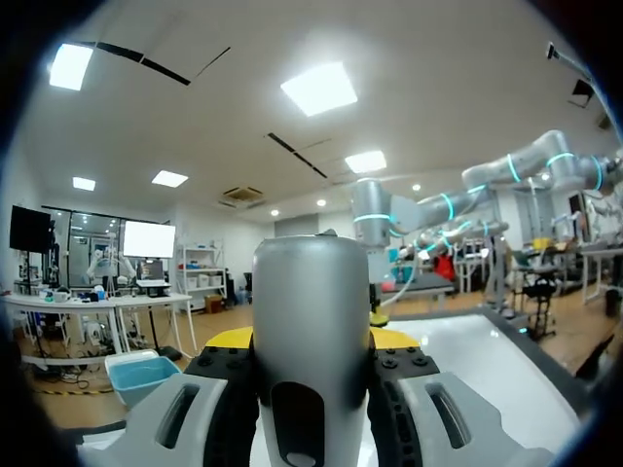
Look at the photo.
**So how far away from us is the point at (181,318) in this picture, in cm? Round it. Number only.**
329

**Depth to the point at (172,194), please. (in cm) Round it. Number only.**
359

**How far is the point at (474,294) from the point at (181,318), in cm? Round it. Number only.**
614

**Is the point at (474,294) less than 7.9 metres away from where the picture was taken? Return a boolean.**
True

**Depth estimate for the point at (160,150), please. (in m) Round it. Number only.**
2.09

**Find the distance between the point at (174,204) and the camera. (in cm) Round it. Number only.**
415

